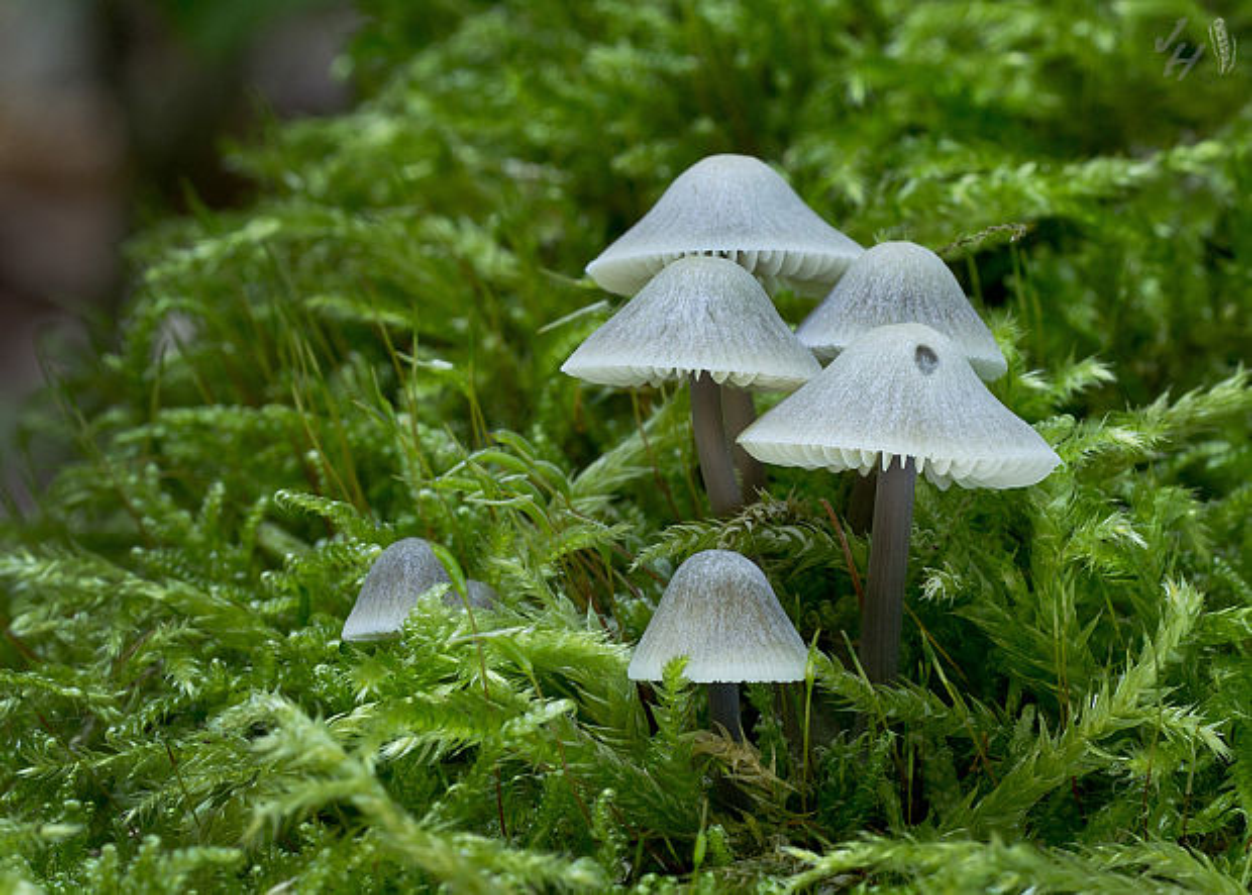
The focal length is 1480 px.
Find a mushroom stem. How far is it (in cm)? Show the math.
Location: (887, 570)
Opposite edges: (877, 681), (899, 457)
Apparent size = sqrt((899 - 877)^2 + (681 - 457)^2) = 225 px
Physical size ≈ 1.5 cm
Distance from the camera = focal length * physical size / apparent size = 1480 * 1.5 / 225 = 9.9 cm
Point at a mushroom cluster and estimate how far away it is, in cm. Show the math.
Location: (822, 423)
Opposite edges: (392, 635), (919, 247)
Apparent size = sqrt((919 - 392)^2 + (635 - 247)^2) = 654 px
Physical size ≈ 4.3 cm
Distance from the camera = focal length * physical size / apparent size = 1480 * 4.3 / 654 = 9.7 cm
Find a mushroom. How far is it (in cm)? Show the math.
Location: (901, 437)
Opposite edges: (877, 679), (913, 324)
Apparent size = sqrt((913 - 877)^2 + (679 - 324)^2) = 357 px
Physical size ≈ 2.2 cm
Distance from the camera = focal length * physical size / apparent size = 1480 * 2.2 / 357 = 9.1 cm
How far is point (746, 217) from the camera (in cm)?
10.5
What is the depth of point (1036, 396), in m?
0.114
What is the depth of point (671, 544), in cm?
10.2
